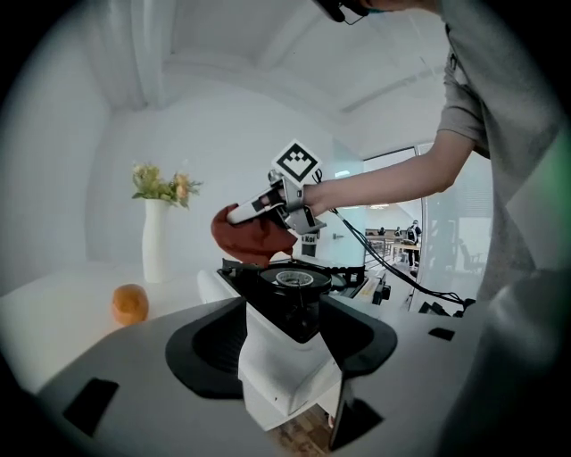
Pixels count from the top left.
What's the distance to point (161, 233) from the camera position? -> 314 mm
I need to know which of point (362, 272) and point (305, 324) is farther from the camera. -> Point (362, 272)
distance from camera to point (196, 141)? -> 865 mm
Which one is more in the foreground, point (180, 164) or point (318, 163)? -> Point (318, 163)
What distance separates point (354, 314) from the camera? -> 63 mm
Distance, point (305, 324) to point (196, 141)? -> 1336 mm
Measure how far point (354, 314) and point (362, 272) are from each other. -> 210 mm
